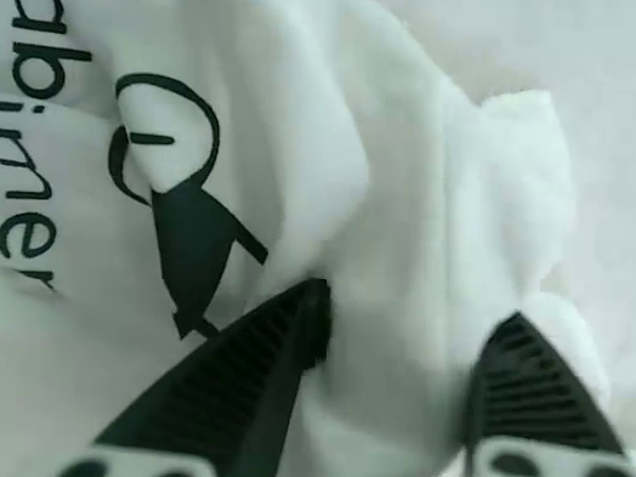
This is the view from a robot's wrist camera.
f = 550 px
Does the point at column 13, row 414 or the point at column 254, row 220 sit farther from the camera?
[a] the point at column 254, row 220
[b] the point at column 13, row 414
b
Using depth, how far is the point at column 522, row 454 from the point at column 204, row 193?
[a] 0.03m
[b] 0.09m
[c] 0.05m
b
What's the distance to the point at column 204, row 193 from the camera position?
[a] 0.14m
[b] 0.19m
a
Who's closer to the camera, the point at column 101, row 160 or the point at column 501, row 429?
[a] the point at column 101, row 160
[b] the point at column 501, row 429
b
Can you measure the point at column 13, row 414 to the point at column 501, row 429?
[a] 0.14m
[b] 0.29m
a
